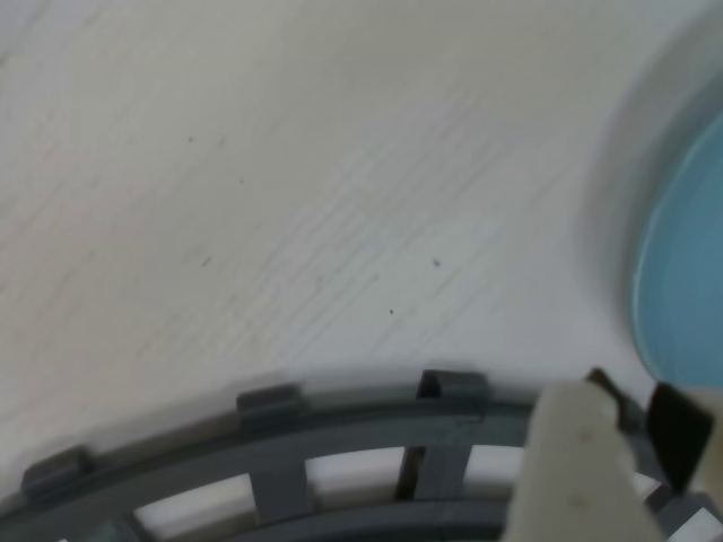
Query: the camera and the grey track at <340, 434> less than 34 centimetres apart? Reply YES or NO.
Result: YES
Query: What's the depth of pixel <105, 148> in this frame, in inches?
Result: 5 inches
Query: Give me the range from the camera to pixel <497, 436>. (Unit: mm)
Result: 180 millimetres
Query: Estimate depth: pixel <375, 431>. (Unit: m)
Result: 0.17 metres
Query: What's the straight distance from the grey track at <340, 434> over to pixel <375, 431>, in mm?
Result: 15 millimetres
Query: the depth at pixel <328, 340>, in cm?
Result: 16 centimetres
